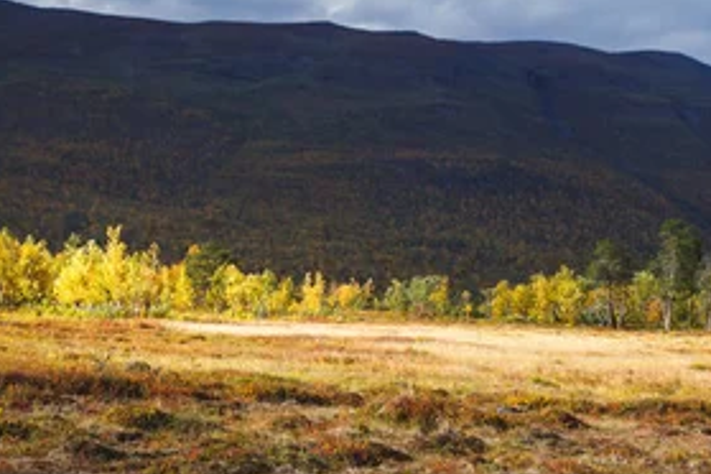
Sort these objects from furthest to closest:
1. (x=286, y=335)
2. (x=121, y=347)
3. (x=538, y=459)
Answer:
(x=286, y=335) → (x=121, y=347) → (x=538, y=459)

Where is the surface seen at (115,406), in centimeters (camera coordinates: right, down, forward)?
(-670, 498, 2160)

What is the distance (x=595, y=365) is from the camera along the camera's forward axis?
130ft

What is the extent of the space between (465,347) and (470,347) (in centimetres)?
43

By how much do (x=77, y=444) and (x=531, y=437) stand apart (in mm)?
11293

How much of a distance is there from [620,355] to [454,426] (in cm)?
3059

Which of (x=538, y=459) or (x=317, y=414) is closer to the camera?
(x=538, y=459)

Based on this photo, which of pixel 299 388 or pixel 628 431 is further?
pixel 299 388

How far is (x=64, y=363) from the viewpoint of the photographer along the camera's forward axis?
1165 inches

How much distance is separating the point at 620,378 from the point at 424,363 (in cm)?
1066

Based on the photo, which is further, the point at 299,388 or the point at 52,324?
the point at 52,324

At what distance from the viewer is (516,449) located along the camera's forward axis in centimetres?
1775

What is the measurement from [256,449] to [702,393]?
66.3 ft

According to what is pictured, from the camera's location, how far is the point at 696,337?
6969 cm

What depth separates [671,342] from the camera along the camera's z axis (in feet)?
203

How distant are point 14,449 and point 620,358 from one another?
3803cm

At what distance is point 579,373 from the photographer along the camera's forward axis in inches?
1384

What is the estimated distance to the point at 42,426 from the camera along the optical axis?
18.3 m

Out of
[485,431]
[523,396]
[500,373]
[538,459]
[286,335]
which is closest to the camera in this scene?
[538,459]

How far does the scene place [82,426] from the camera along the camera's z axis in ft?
62.3

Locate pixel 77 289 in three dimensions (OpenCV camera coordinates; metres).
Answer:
(-29.65, 6.36, 84.81)

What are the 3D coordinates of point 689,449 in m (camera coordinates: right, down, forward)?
(8.94, 5.71, 17.81)

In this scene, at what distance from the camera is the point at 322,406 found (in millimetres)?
24082
